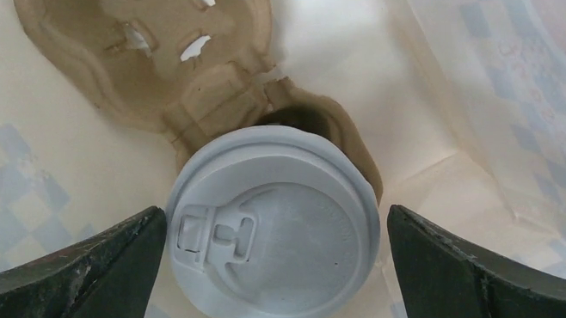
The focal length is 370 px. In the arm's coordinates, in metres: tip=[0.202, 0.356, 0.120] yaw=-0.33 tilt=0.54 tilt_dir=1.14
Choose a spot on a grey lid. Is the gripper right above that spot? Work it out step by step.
Grey lid: pixel (272, 226)
Where the gripper would land: (276, 212)
Error right in the picture ≈ -0.002 m
Error up in the picture ≈ -0.002 m
Picture right, in the arm's axes = (cos(yaw), sin(yaw)) = (cos(-0.33), sin(-0.33)) = (0.946, -0.324)
Picture up, in the arm's axes = (-sin(yaw), cos(yaw)) = (0.324, 0.946)
Move = error right × picture right + error up × picture up = -0.002 × (0.946, -0.324) + (-0.002) × (0.324, 0.946) = (-0.003, -0.001) m
Goal = tip + move = (0.202, 0.356) + (-0.003, -0.001) = (0.199, 0.355) m
Distance to move = √((-0.003)² + (-0.001)²) = 0.003 m
Lined up (within 0.02 m)? 0.003 < 0.02, so yes
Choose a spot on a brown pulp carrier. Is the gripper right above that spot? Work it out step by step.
Brown pulp carrier: pixel (138, 38)
Where the gripper would land: (276, 212)
Error right in the picture ≈ -0.076 m
Error up in the picture ≈ 0.065 m
Picture right, in the arm's axes = (cos(yaw), sin(yaw)) = (cos(-0.33), sin(-0.33)) = (0.946, -0.324)
Picture up, in the arm's axes = (-sin(yaw), cos(yaw)) = (0.324, 0.946)
Move = error right × picture right + error up × picture up = -0.076 × (0.946, -0.324) + 0.065 × (0.324, 0.946) = (-0.051, 0.086) m
Goal = tip + move = (0.202, 0.356) + (-0.051, 0.086) = (0.151, 0.442) m
Distance to move = √((-0.051)² + 0.086²) = 0.100 m
Lined up (within 0.02 m)? 0.100 ≥ 0.02, so no
